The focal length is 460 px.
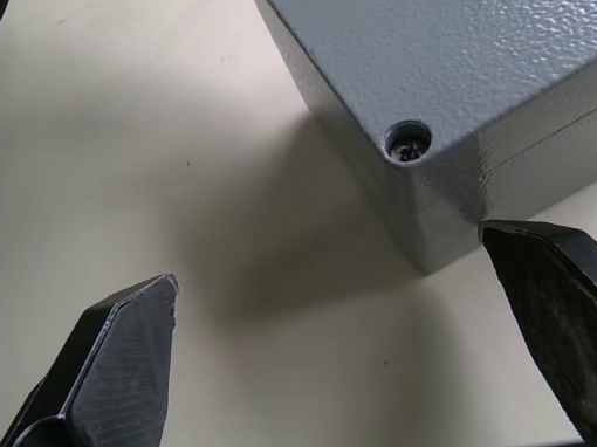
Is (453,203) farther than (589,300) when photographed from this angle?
Yes

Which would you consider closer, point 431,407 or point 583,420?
point 583,420

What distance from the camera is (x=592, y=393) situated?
69 mm

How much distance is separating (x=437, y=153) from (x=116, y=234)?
0.435 ft

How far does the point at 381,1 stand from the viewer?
87 mm

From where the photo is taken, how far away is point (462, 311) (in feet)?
0.405

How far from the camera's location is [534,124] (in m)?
0.082

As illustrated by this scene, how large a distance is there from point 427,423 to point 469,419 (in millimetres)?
10

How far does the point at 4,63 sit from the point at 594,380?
0.957 ft

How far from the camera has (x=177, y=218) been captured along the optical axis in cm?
16.4

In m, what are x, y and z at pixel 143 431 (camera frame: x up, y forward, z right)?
(-0.035, 0.077, -0.026)

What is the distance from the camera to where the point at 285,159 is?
162 mm

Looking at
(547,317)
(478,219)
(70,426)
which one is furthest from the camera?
(478,219)

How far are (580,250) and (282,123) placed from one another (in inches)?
4.56

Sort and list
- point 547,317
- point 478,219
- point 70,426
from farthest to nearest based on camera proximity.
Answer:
point 478,219 → point 547,317 → point 70,426

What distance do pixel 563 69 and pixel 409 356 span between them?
3.08 inches

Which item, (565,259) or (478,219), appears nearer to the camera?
(565,259)

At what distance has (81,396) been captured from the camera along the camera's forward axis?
2.46 inches

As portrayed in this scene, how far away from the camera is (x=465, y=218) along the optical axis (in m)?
0.107

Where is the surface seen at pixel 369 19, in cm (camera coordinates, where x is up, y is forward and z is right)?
(3.8, 8.7, 1.3)

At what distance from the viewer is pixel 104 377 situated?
0.069m

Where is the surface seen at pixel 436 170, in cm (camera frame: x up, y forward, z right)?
(0.9, 8.1, 2.4)

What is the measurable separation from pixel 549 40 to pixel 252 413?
111mm
